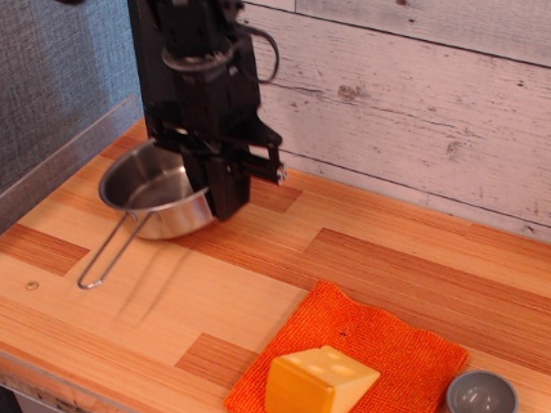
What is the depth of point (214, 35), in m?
0.43
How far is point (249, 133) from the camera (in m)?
0.46
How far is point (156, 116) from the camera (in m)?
0.50
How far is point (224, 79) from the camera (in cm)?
45.2
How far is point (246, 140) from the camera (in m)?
0.46
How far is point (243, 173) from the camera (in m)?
0.48
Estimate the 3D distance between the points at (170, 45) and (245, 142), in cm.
6.7
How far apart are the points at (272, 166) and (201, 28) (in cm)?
8.7
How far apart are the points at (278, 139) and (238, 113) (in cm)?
3.7
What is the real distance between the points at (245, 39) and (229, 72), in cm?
2.2
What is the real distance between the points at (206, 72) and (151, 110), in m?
0.07
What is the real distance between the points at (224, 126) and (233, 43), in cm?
4.8
